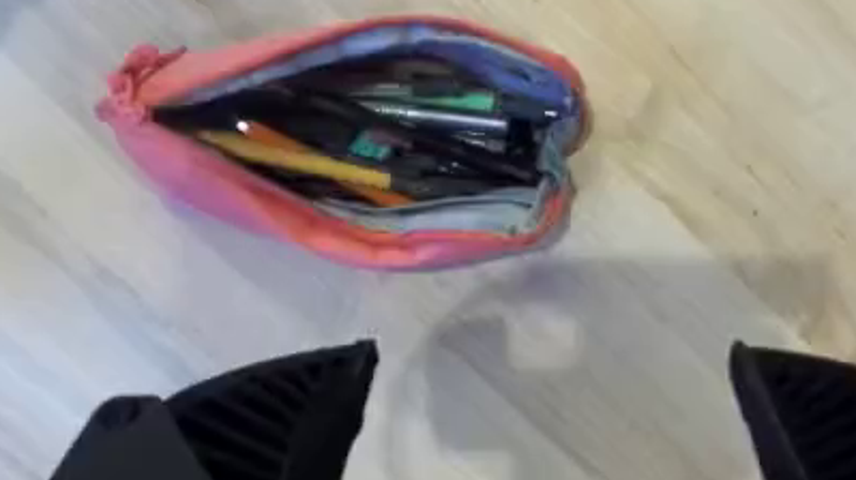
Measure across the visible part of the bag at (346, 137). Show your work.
Physical span ≈ 10.4 cm
Edges: (333, 25), (361, 265)
Apparent span = sqrt((361 - 333)^2 + (265 - 25)^2) = 242 px
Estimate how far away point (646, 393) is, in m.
0.433
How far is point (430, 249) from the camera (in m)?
0.354
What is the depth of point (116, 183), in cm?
41.9
